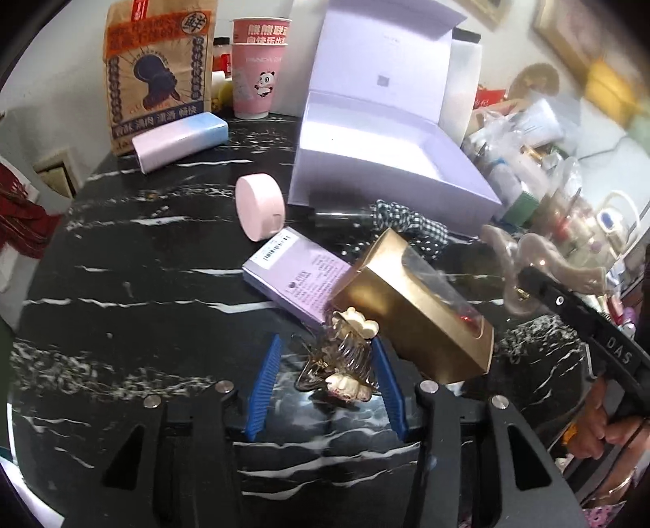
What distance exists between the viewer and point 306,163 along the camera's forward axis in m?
0.192

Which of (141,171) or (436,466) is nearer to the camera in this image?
(436,466)

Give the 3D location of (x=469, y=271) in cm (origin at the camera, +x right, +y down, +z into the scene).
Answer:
(15.1, -0.4, 22.8)

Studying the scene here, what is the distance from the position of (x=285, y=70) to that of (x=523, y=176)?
1.383ft

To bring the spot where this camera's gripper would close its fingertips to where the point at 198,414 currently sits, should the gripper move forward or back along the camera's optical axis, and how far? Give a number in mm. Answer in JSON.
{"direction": "back", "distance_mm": 70}

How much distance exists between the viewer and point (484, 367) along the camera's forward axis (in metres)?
0.117

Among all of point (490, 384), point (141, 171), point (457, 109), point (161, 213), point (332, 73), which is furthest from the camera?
point (457, 109)

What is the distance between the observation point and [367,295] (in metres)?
0.123

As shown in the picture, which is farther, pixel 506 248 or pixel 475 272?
pixel 475 272

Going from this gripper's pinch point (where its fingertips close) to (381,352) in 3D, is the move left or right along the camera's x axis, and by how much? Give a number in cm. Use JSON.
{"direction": "right", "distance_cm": 2.5}

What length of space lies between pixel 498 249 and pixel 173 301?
0.254 metres

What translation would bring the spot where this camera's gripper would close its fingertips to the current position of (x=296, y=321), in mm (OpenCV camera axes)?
(-18, -4, 32)

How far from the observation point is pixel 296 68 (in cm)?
30.0

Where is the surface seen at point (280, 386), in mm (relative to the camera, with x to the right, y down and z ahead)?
(-26, 67, 136)

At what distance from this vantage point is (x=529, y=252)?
13.5cm

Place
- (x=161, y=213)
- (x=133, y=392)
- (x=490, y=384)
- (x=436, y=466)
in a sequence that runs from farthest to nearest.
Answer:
(x=161, y=213)
(x=490, y=384)
(x=133, y=392)
(x=436, y=466)

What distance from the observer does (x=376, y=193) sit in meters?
0.218

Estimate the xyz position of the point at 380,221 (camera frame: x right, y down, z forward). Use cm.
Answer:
(4.7, -4.5, 20.4)

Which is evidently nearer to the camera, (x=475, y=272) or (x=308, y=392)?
(x=308, y=392)

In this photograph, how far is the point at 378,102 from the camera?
1.056 ft

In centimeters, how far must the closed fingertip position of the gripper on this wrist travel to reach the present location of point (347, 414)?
5.2

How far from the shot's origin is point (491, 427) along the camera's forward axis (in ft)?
0.175

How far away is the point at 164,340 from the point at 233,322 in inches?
1.97

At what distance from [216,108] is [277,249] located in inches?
13.76

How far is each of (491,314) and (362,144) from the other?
288 mm

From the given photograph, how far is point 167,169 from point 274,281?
21.0 cm

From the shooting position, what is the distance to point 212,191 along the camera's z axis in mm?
219
